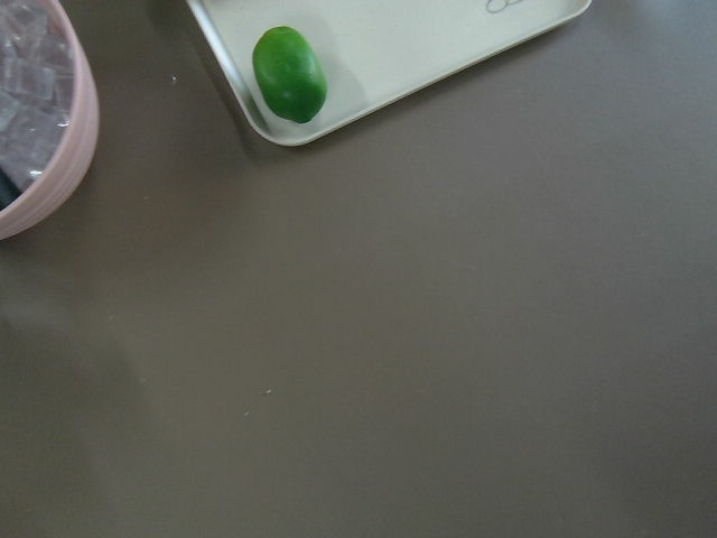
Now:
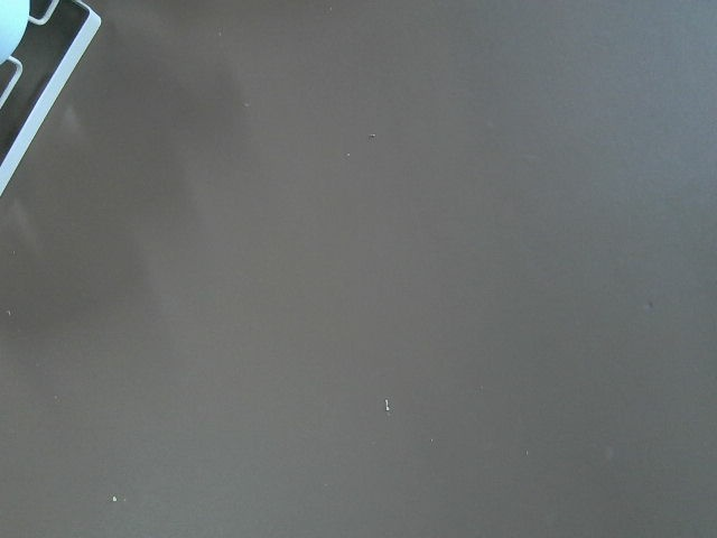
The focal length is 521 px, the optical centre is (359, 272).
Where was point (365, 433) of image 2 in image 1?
out of view
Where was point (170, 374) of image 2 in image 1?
out of view
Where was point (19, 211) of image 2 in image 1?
out of view
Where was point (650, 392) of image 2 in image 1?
out of view
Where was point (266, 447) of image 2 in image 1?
out of view
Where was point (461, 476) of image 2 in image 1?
out of view
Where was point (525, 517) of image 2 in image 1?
out of view
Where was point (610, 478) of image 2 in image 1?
out of view
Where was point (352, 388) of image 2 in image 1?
out of view
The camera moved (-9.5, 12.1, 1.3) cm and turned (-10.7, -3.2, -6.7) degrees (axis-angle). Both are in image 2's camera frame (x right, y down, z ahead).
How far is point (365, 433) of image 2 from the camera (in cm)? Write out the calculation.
Match in image 1: out of view, so can't triangulate
Estimated depth: about 37.3 cm
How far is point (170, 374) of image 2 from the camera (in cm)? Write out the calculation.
Match in image 1: out of view, so can't triangulate
Estimated depth: about 37.1 cm
